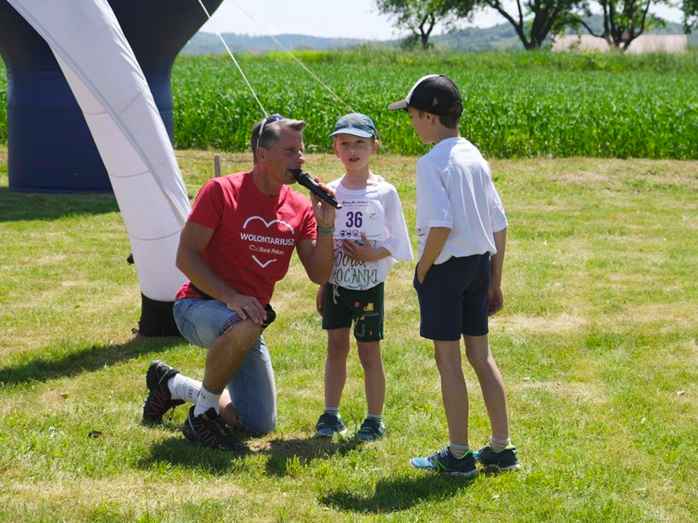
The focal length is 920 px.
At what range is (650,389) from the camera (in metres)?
5.97

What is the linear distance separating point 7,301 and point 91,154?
570cm

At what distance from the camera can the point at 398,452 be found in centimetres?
484

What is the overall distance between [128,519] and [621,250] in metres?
8.00

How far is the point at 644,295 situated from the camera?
28.0ft

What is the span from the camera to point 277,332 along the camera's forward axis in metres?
7.30

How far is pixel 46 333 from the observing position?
7.10 meters

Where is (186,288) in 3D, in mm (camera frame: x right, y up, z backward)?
(-871, -144, -4970)

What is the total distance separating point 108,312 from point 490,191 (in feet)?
14.3

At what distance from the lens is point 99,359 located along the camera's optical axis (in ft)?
21.2

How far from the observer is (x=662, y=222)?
489 inches

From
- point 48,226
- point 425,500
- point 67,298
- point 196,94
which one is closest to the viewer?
point 425,500

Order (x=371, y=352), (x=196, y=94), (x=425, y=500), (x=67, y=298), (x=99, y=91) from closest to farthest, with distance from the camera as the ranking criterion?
1. (x=425, y=500)
2. (x=371, y=352)
3. (x=99, y=91)
4. (x=67, y=298)
5. (x=196, y=94)

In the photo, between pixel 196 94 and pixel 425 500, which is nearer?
pixel 425 500

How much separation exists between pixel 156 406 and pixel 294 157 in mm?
1663

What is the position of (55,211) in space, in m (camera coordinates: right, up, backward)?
(-3.86, 0.65, -12.19)

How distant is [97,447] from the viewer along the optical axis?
4678mm

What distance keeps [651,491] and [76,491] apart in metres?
2.65

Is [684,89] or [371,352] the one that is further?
[684,89]

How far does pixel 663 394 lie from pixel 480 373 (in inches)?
78.9

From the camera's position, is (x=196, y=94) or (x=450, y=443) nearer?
(x=450, y=443)

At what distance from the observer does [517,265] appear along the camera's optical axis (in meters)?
9.72

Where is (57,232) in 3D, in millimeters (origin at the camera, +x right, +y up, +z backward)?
(-3455, 339, -10967)
